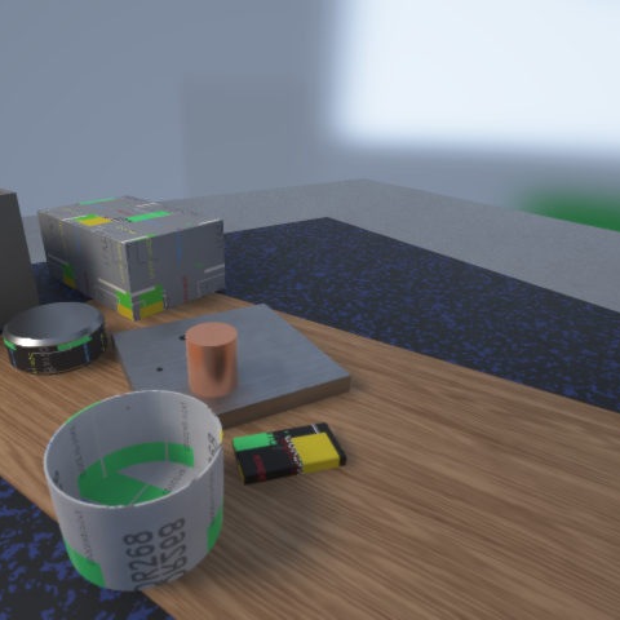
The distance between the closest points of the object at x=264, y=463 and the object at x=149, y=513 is 0.6 inches.
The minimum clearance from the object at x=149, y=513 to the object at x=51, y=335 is 5.4 inches.
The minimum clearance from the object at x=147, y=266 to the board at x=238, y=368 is 1.9 inches.
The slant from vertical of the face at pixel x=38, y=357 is 0 deg.
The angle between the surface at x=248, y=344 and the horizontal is 0 deg.
